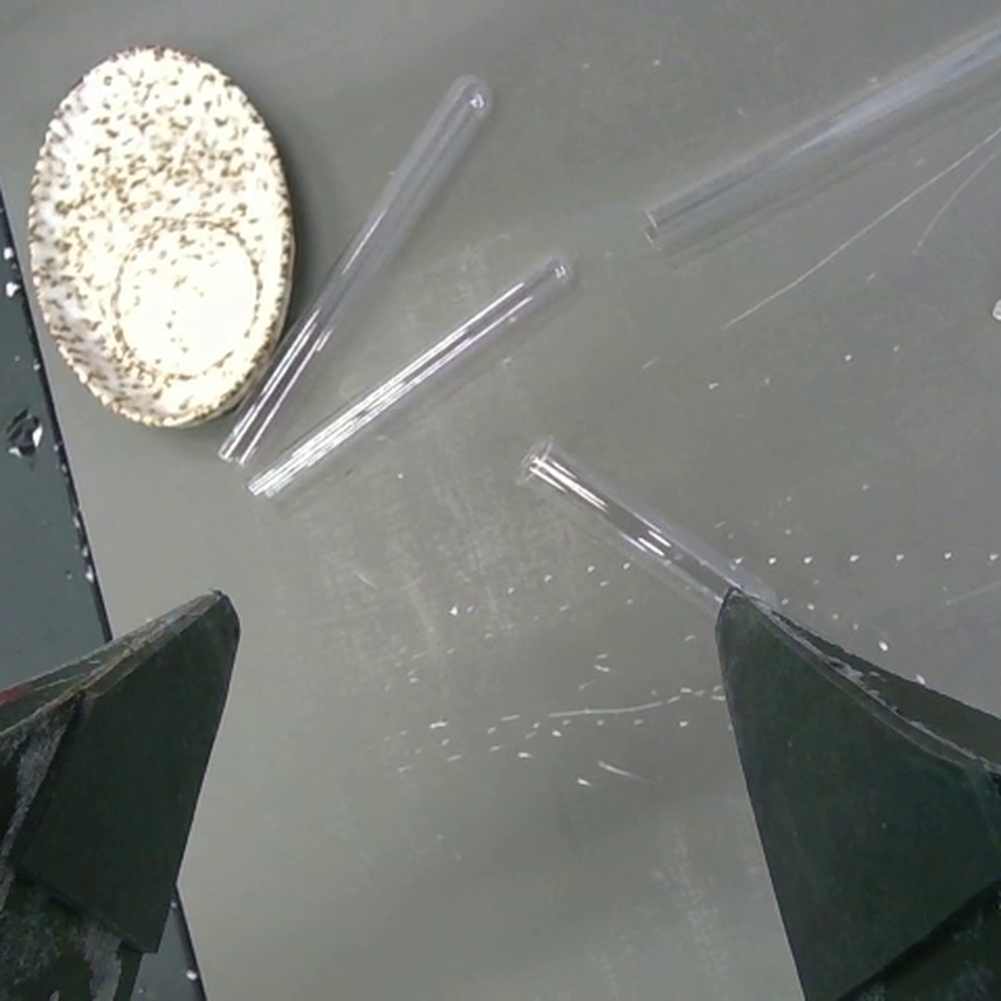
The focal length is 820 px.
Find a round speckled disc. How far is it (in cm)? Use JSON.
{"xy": [159, 220], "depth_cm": 33.8}
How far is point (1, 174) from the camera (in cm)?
35.9
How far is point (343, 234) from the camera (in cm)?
32.9
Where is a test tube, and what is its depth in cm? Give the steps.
Position in the image: (443, 144)
Endpoints: (232, 460), (483, 83)
Apparent size = √((483 - 232)² + (460 - 83)²) = 453 px
Actual size ≈ 18.2 cm
Depth = focal length · actual size / apparent size = 820 · 18.2 / 453 = 32.9 cm
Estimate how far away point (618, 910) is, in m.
0.277
